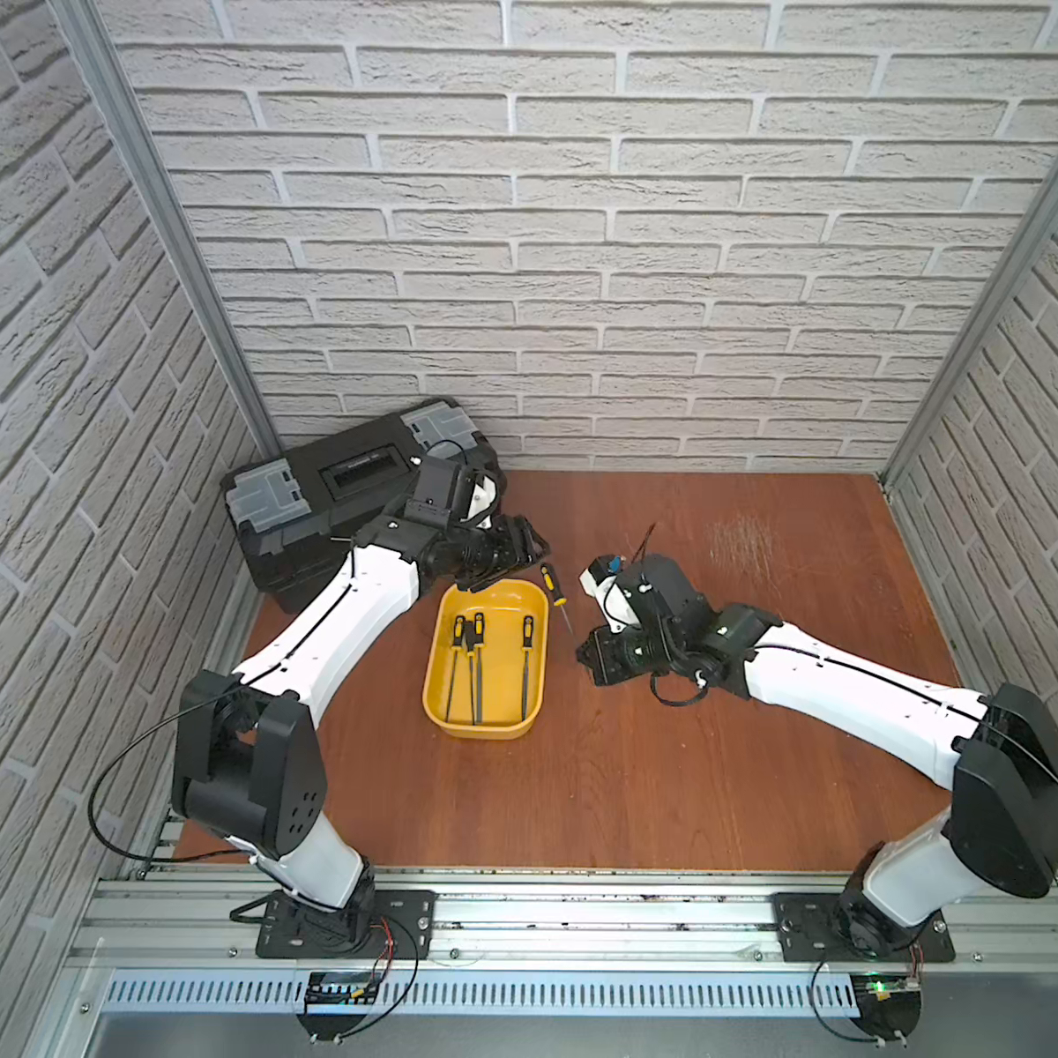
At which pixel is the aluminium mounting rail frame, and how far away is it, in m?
(514, 920), 0.772 m
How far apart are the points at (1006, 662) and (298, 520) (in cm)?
107.2
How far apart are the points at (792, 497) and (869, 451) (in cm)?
18.7
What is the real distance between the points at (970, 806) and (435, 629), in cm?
67.9
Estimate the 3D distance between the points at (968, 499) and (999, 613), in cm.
19.2
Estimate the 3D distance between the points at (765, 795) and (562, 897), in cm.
29.9
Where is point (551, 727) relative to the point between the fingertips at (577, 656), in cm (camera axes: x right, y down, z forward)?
-3.4, 11.8, 8.4
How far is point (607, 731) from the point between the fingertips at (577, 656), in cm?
15.7
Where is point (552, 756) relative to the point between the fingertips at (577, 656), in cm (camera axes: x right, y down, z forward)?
-3.2, 15.0, 6.0
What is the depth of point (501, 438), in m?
1.215
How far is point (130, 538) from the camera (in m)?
0.823
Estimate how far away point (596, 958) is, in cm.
74.3
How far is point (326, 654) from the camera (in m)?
0.498
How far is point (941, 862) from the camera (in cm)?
53.7
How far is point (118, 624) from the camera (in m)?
0.803
